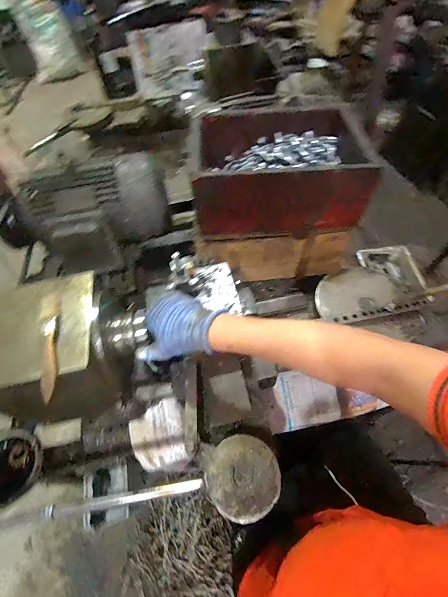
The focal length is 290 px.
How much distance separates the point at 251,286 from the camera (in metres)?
0.770

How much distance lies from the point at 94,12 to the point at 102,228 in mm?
2344

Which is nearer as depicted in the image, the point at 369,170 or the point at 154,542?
the point at 369,170

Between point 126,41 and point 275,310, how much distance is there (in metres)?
2.545

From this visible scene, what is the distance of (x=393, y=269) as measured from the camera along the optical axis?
75.2 cm

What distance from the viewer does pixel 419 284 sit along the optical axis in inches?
28.27

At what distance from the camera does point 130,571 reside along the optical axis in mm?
1008

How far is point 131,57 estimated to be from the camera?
2.148 m

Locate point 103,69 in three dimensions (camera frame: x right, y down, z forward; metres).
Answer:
(-0.911, -1.737, 2.186)

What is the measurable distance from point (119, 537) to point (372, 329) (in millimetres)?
1167

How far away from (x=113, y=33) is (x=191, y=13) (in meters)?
0.569

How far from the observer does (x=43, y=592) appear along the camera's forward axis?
1006 mm

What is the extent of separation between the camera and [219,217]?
23.74 inches

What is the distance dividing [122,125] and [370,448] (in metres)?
1.278

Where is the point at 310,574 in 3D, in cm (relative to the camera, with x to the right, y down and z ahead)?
(9.6, 30.7, 32.0)

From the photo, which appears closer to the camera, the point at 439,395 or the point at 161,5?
the point at 439,395

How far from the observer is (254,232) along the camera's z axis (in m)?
0.631

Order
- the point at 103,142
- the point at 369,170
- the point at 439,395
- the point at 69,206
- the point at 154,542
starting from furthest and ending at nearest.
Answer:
1. the point at 103,142
2. the point at 154,542
3. the point at 69,206
4. the point at 369,170
5. the point at 439,395

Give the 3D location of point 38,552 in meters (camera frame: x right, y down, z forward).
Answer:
(-0.686, 0.941, 1.067)

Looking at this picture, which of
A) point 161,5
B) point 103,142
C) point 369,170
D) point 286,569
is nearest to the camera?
point 286,569

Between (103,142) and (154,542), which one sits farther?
(103,142)

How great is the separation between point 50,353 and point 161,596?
110.1 cm

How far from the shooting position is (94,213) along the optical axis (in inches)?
22.96
